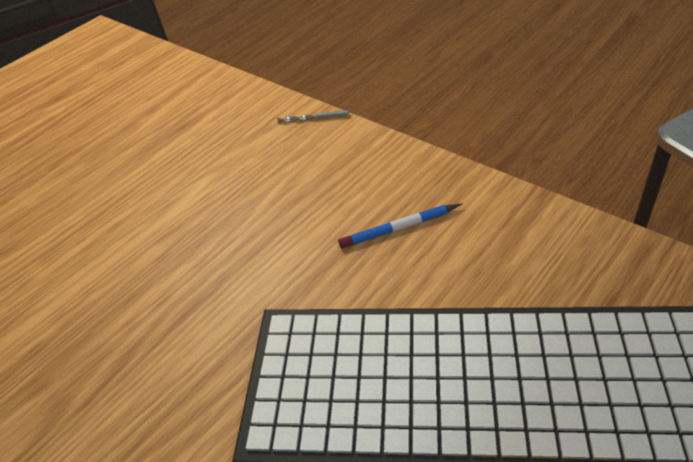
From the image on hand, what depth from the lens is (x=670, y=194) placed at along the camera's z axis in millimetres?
1633

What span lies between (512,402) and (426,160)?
284 millimetres

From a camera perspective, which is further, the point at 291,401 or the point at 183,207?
the point at 183,207

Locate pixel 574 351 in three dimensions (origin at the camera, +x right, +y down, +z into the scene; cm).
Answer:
(16.3, 8.7, 43.6)

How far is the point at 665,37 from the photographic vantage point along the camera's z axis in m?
2.151

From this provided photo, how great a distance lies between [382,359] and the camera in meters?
0.452

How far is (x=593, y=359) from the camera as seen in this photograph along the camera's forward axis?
43.1 centimetres

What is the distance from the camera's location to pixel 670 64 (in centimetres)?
203.5

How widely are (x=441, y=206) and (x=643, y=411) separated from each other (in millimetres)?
241

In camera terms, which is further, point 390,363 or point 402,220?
point 402,220

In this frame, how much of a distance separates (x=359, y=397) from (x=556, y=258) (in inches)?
8.33

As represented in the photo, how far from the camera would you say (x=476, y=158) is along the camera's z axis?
1.830 m

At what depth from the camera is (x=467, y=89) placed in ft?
6.821

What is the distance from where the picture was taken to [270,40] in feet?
8.152

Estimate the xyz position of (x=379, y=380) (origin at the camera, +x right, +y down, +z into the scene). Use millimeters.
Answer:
(24, 108, 440)

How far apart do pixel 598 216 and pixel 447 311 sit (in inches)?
7.01
